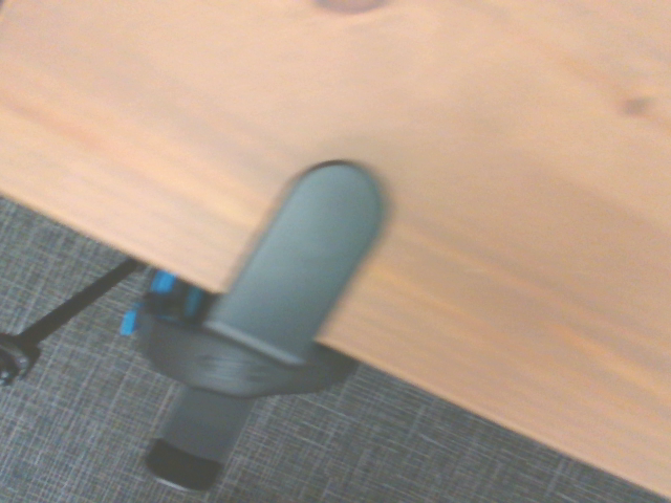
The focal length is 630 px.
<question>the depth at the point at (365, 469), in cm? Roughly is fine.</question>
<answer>100 centimeters.</answer>
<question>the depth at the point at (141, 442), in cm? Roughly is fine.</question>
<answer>97 centimeters.</answer>
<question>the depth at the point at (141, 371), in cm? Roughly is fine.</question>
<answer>96 centimeters.</answer>
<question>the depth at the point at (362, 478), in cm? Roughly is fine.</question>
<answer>100 centimeters.</answer>
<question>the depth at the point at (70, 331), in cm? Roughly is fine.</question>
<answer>95 centimeters.</answer>
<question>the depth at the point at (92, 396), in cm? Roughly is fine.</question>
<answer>96 centimeters.</answer>
